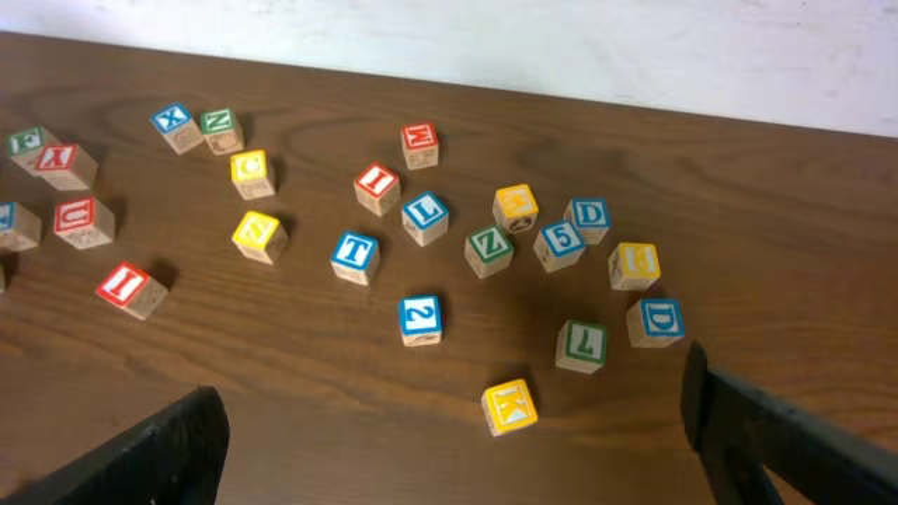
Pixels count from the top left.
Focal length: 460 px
Question: Tell me if the yellow-topped cube at <250, 173> is further right than the fingers. Write 1 for yes and 0 for no.
Answer: 0

Question: Along the direction of approach, how far does the block at <507, 401> lie ahead of the tips? Reply in plain English.
Answer: Roughly 17.5 centimetres.

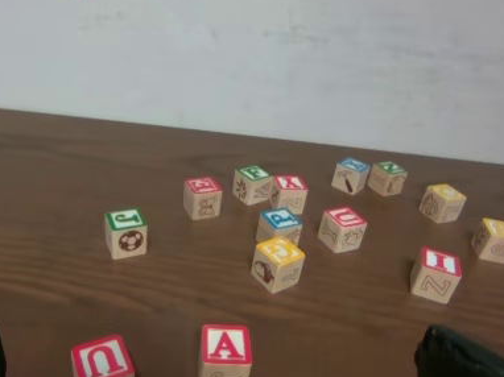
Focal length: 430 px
Question: Tell me if the cube at <279, 257> is further right than the fingers. Write 1 for yes and 0 for no.
Answer: 1

Question: Along the direction of approach, how far does the cube at <279, 257> lie ahead of the tips? Reply in plain English.
Answer: Roughly 21.6 centimetres.

